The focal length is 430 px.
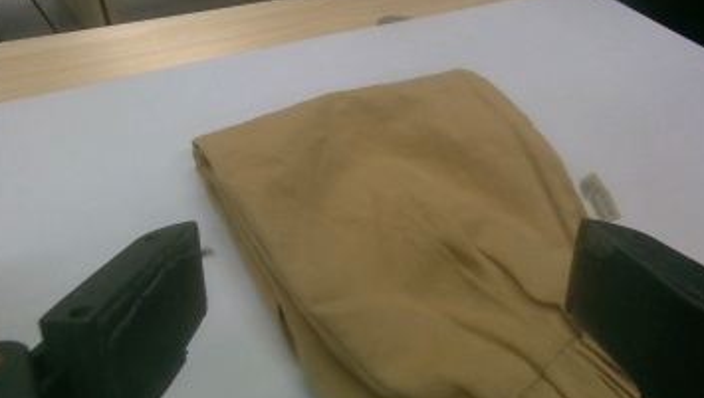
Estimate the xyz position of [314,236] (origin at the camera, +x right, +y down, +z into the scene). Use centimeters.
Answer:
(-1.6, 1.5, 17.5)

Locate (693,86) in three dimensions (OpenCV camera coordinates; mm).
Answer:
(290, -96, 373)

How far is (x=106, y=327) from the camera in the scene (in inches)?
2.36

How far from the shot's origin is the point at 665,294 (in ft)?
0.222

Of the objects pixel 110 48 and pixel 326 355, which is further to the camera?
pixel 110 48

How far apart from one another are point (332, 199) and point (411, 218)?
0.038m

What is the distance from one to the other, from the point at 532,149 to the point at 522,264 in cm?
7.7

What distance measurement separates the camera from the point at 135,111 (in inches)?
9.50

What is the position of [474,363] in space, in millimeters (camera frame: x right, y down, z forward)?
(42, 56, 146)

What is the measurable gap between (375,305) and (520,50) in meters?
0.294

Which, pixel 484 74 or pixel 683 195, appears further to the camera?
pixel 484 74

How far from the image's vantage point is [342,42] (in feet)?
1.063

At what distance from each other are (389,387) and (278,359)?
1.90 inches

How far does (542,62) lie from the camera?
1.171 ft

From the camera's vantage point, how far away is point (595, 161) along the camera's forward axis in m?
0.282

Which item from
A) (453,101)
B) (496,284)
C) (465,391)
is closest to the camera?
(465,391)

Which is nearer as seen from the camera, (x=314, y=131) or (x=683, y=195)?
(x=314, y=131)

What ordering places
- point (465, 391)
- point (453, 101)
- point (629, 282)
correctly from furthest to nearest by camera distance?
point (453, 101)
point (465, 391)
point (629, 282)

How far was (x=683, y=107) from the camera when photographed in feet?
1.139

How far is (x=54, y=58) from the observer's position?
0.292 meters

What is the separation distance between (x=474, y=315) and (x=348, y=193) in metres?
0.079

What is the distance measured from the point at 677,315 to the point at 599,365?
94mm

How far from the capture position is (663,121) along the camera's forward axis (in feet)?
1.075
